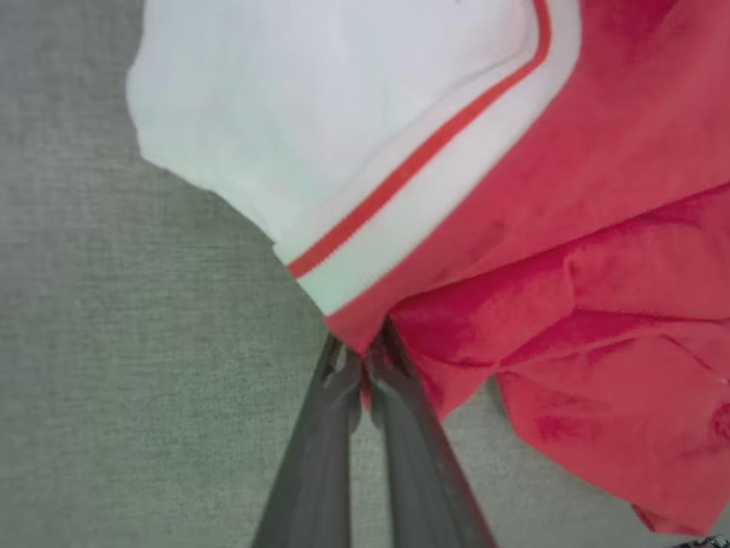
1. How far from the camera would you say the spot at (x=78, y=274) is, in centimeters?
Maybe 10.3 centimeters.
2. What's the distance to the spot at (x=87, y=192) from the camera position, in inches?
Approximately 4.0 inches.
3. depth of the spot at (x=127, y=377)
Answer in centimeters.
Roughly 10.9 centimeters.
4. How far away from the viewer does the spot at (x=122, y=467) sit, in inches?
Close to 4.4 inches.
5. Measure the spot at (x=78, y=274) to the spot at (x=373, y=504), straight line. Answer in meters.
The distance is about 0.122 meters.
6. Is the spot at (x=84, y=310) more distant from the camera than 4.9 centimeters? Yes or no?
Yes.
